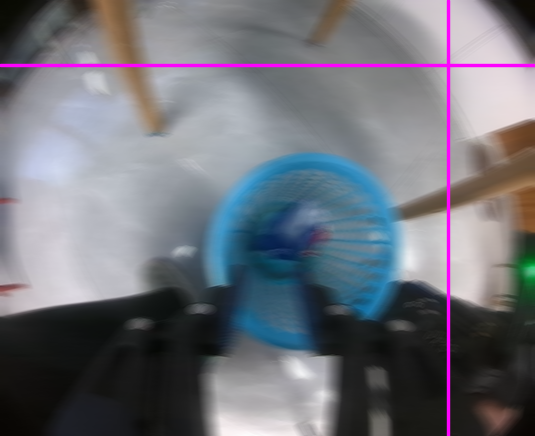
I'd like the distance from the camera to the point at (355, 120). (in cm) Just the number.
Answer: 54.9
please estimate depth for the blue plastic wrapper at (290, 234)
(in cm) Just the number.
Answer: 36.8
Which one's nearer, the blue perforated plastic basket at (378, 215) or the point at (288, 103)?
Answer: blue perforated plastic basket at (378, 215)
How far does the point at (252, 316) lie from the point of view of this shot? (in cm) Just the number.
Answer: 25.7
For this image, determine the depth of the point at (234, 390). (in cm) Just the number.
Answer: 46.7
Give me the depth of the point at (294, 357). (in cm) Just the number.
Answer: 49.7
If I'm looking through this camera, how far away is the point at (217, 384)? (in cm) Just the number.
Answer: 46.0
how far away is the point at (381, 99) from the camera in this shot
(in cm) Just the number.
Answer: 57.3
